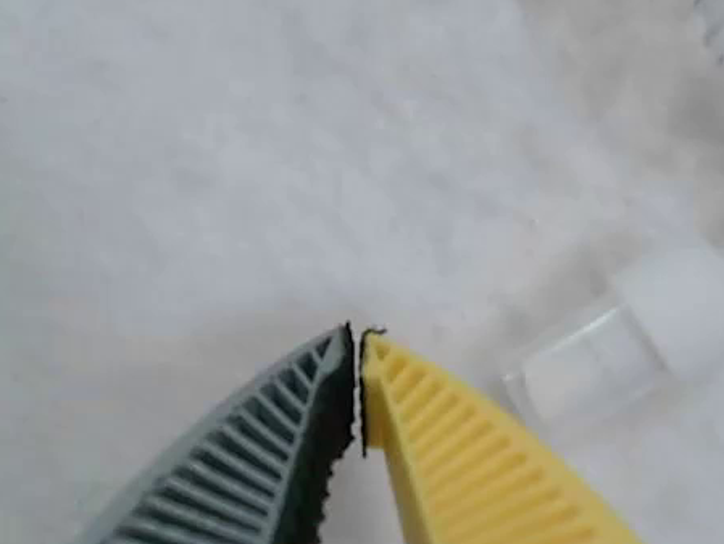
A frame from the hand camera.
Q: Depth to the spot at pixel 371,431, please. Report lengths in centimetres. No need to be exact. Answer in a sentence.
A: It's roughly 13 centimeters from the lens.
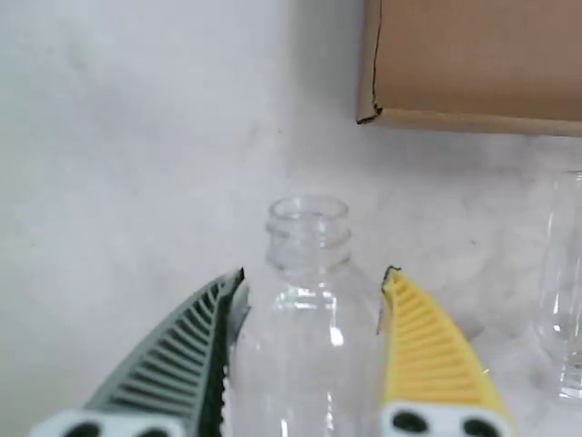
Q: Depth to the spot at pixel 217,108, please. Report lengths in centimetres. No need to be exact. Answer in a sentence.
A: It's roughly 22 centimeters from the lens.
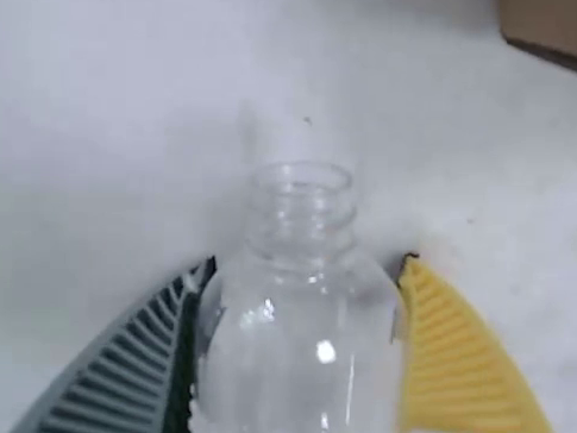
Q: Depth to the spot at pixel 484,120, please. Report lengths in centimetres. No need to be exact. Answer in a sentence.
A: It's roughly 11 centimeters from the lens.
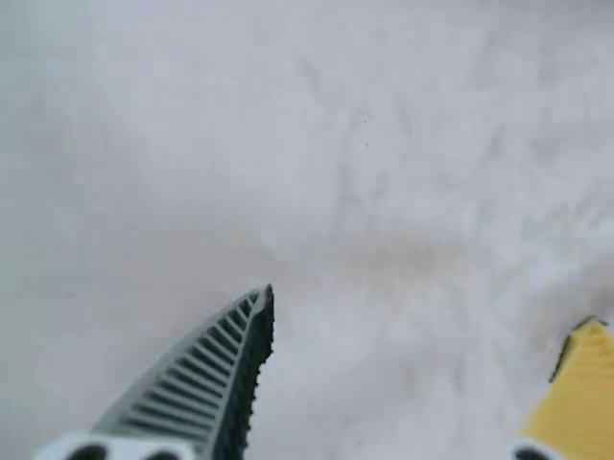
Q: Depth to the spot at pixel 245,65, please. Report lengths in centimetres. No need to be exact. Answer in a sentence.
A: It's roughly 15 centimeters from the lens.
